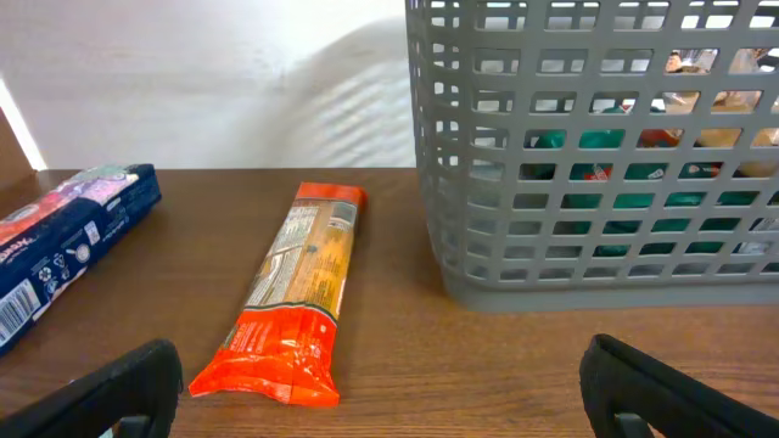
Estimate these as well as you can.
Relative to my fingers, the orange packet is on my left.
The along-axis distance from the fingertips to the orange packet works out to 13 centimetres.
